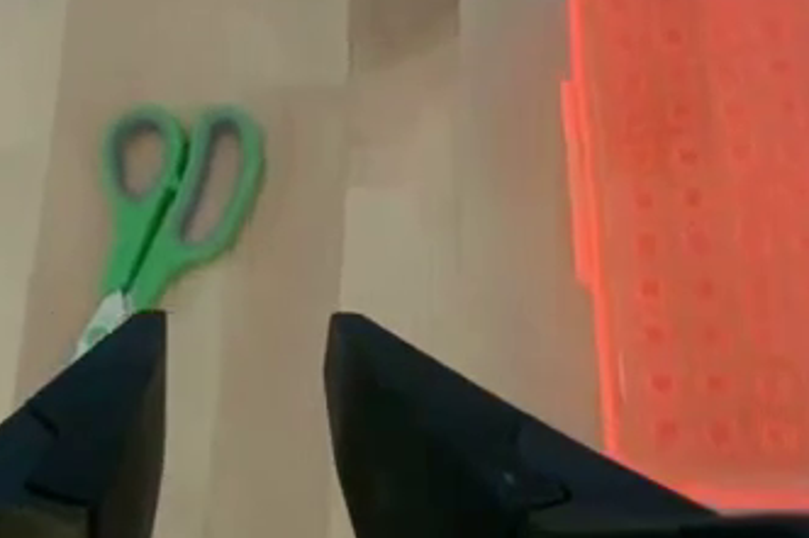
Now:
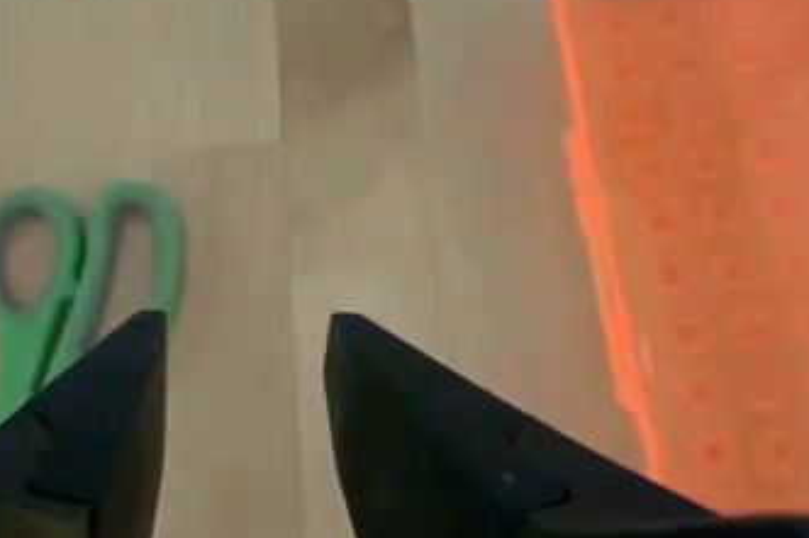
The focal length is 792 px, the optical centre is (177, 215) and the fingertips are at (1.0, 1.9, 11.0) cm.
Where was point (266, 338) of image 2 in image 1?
[322, 233]
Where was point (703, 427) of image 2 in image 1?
[653, 362]
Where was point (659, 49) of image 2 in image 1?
[653, 26]
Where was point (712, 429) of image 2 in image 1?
[661, 365]
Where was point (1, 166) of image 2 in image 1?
[126, 88]
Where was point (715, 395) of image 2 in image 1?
[665, 338]
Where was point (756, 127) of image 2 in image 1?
[726, 95]
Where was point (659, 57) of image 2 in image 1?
[652, 32]
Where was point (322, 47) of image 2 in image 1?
[384, 11]
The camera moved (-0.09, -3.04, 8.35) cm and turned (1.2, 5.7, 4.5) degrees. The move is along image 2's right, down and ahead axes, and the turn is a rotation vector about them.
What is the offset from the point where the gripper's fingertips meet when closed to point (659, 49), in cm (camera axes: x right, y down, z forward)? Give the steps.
In image 1: (653, 26)
Lens distortion: small
Without the rotation = (653, 26) rotated by (-1.2, -5.7, -4.5) degrees = (535, 21)
Shift in x = 535 - 659 = -124 px
Pixels from centre = 535 - 177 = 358 px
Depth = (focal length * move right - pixels from centre * move ahead) / shift = (792 * (-0.09) - 358 * 8.35) / (-124) = (-71.28 - 2989.3) / (-124) = -3060.58 / (-124) = 24.7 cm
Right of the camera ≈ 15.2 cm
Down from the camera ≈ -5.2 cm
From the fingertips = (right, down, depth) - fingertips = (15.2, -5.2, 24.7) - (1.0, 1.9, 11.0) = (14.2, -7.1, 13.7) cm
Between the fingers? no
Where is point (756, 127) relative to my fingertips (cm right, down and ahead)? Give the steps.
In image 1: (726, 95)
Lens distortion: small
Without the rotation = (726, 95) rotated by (-1.2, -5.7, -4.5) degrees = (606, 82)
Shift in x = 606 - 756 = -150 px
Pixels from centre = 606 - 177 = 429 px
Depth = (focal length * move right - pixels from centre * move ahead) / shift = (792 * (-0.09) - 429 * 8.35) / (-150) = (-71.28 - 3582.15) / (-150) = -3653.43 / (-150) = 24.4 cm
Right of the camera ≈ 18.1 cm
Down from the camera ≈ -2.7 cm
From the fingertips = (right, down, depth) - fingertips = (18.1, -2.7, 24.4) - (1.0, 1.9, 11.0) = (17.1, -4.6, 13.4) cm
Between the fingers? no
